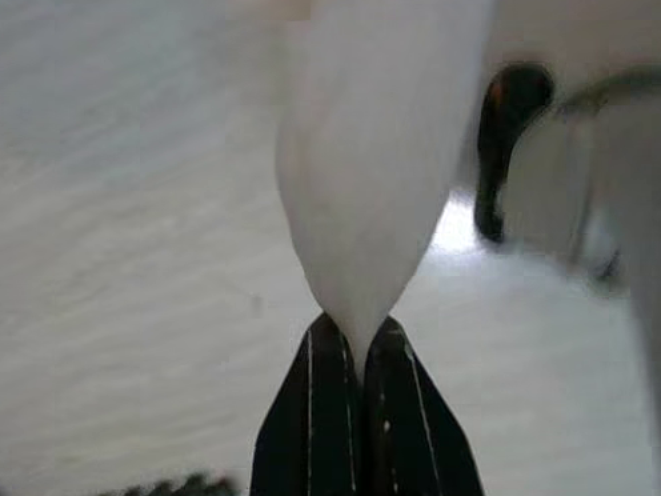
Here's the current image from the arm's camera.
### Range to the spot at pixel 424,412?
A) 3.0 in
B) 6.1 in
A

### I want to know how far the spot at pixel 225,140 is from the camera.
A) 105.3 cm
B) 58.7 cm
B

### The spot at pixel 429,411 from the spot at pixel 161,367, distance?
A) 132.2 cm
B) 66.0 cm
B

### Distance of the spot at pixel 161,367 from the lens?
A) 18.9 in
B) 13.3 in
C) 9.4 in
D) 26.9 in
D

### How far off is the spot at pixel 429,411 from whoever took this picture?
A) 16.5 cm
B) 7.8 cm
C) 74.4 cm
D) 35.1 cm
B

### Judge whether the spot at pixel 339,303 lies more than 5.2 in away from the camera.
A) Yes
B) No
B

